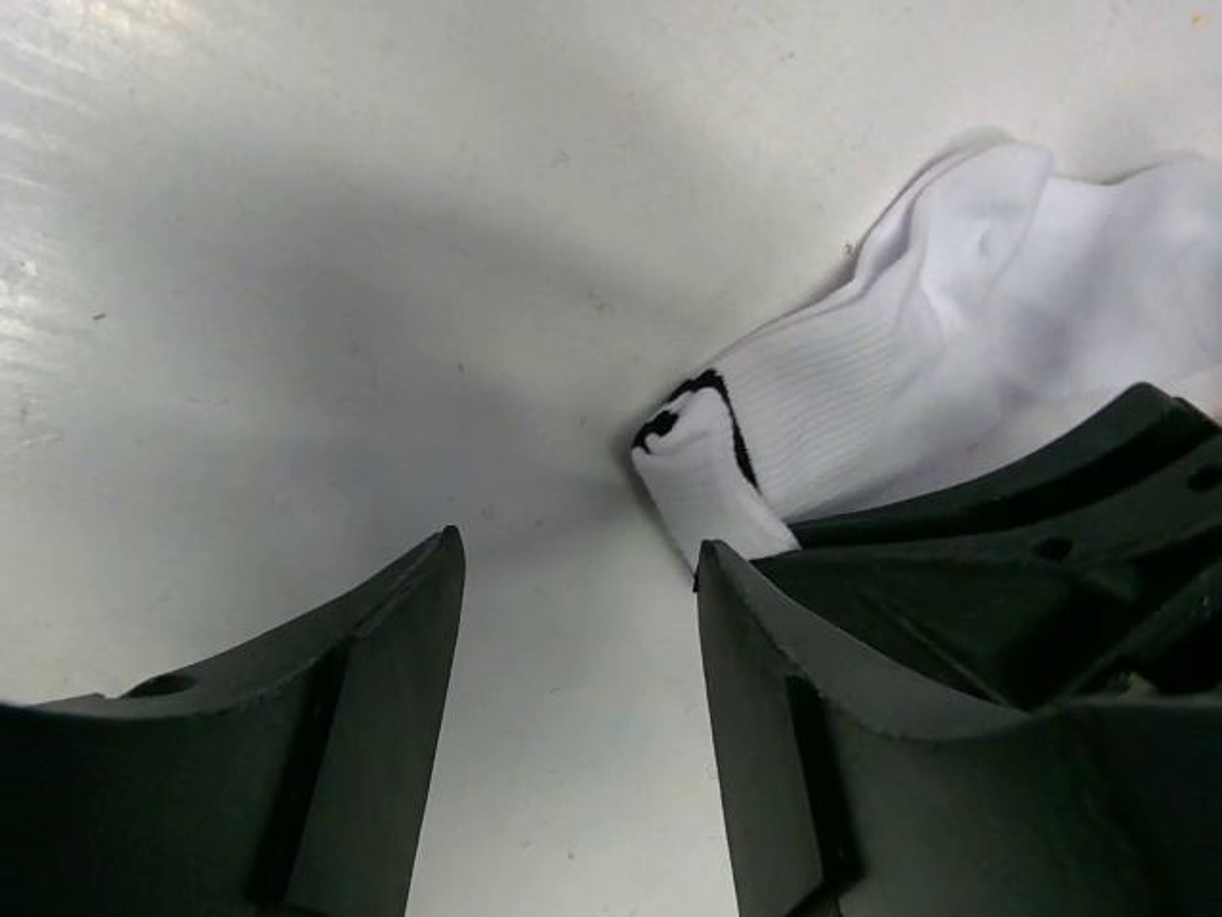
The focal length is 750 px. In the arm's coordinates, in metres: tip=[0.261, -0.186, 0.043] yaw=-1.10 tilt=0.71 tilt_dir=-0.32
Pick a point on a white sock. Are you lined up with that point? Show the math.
White sock: pixel (1016, 287)
Where the gripper would land, going straight down: (505, 485)
Error right in the picture ≈ 0.176 m
Error up in the picture ≈ 0.034 m
Picture right, in the arm's axes = (cos(yaw), sin(yaw)) = (cos(-1.10), sin(-1.10)) = (0.454, -0.891)
Picture up, in the arm's axes = (-sin(yaw), cos(yaw)) = (0.891, 0.454)
Move = error right · picture right + error up · picture up = 0.176 · (0.454, -0.891) + 0.034 · (0.891, 0.454) = (0.110, -0.141) m
Target = tip + move = (0.261, -0.186) + (0.110, -0.141) = (0.371, -0.327) m
Distance to move = √(0.110² + (-0.141)²) = 0.179 m
Lined up (within 0.02 m)? 0.179 ≥ 0.02, so no
